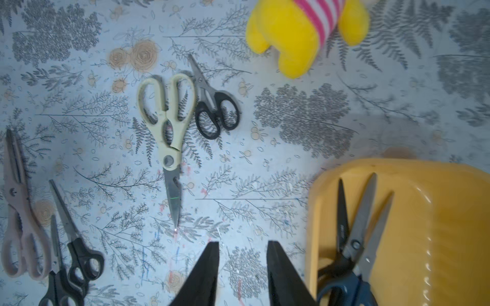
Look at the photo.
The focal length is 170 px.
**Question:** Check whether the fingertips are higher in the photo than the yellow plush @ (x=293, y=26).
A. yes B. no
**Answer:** B.

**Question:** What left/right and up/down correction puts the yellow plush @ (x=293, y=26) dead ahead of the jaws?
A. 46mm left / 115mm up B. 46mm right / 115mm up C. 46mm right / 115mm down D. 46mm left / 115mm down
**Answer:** B.

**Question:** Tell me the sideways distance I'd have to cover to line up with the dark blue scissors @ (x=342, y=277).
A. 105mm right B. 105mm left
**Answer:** A.

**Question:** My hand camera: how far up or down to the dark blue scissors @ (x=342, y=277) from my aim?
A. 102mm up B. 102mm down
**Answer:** B.

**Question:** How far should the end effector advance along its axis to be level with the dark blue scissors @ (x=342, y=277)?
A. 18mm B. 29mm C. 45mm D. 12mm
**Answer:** C.

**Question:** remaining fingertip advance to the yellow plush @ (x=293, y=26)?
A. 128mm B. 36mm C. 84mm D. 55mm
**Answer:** A.

